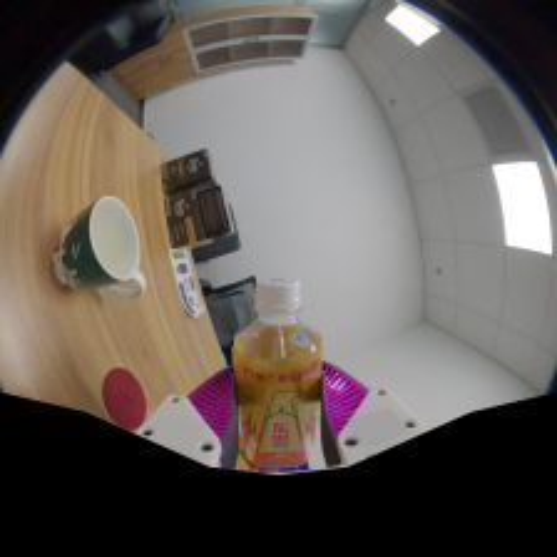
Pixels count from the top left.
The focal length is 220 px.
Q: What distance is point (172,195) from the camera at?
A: 50.8 centimetres.
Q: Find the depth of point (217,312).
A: 126.9 centimetres.
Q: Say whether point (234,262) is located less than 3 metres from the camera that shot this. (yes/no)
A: Yes.
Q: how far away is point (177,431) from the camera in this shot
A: 6.2 centimetres.
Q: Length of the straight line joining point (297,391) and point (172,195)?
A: 57.8 centimetres.
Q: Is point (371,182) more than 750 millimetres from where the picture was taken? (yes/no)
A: Yes.
